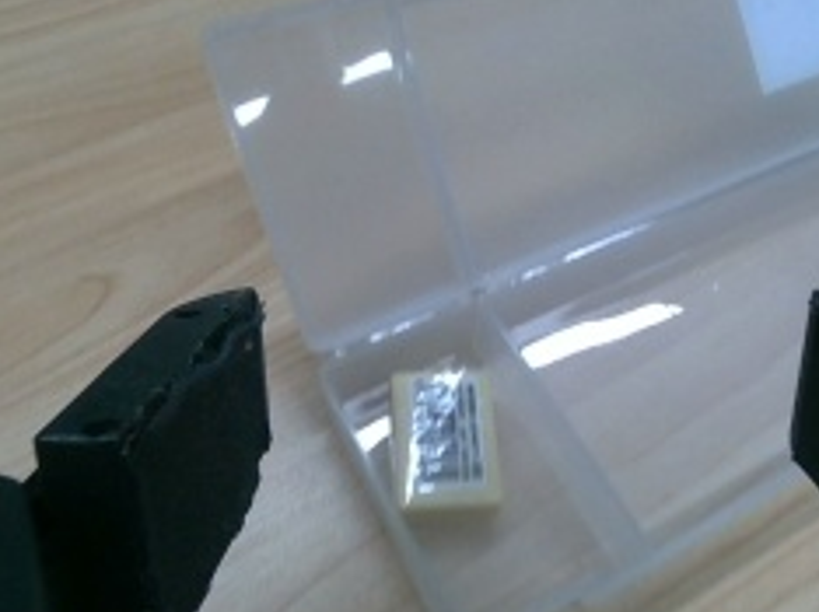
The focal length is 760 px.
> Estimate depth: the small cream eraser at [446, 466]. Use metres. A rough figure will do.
0.17
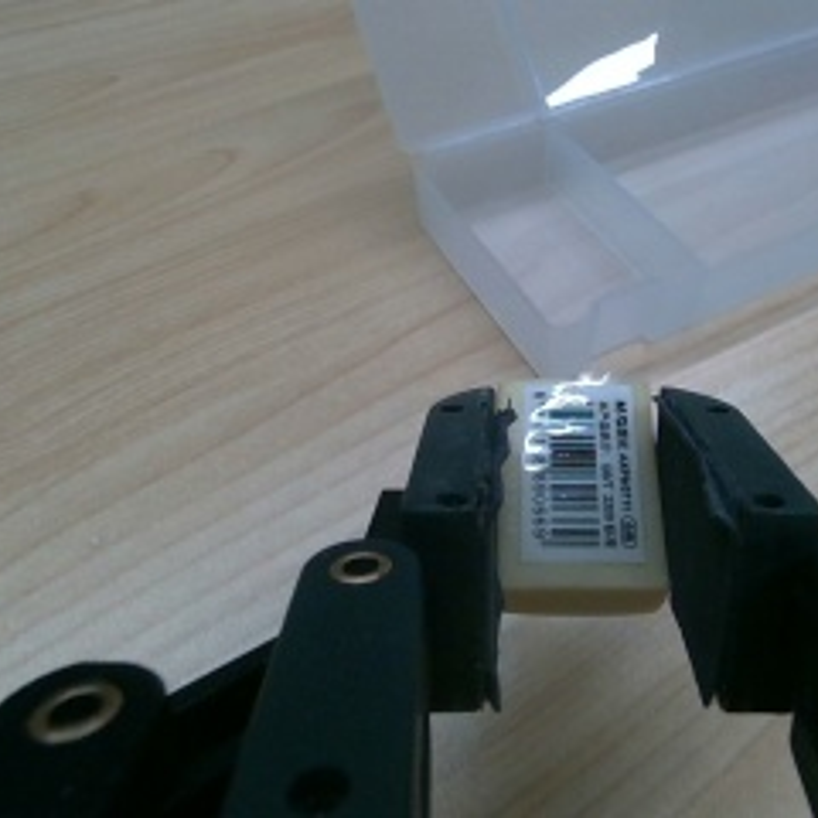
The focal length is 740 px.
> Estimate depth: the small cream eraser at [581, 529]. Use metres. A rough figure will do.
0.09
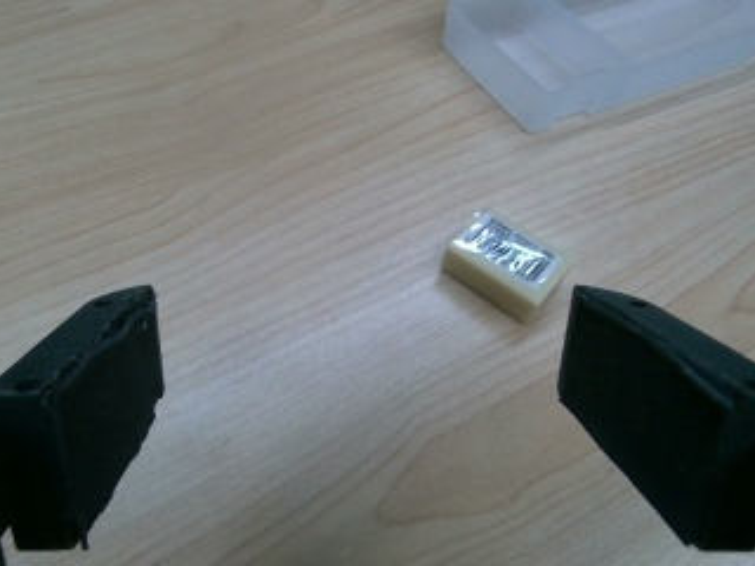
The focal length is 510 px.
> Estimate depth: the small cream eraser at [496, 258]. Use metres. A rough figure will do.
0.16
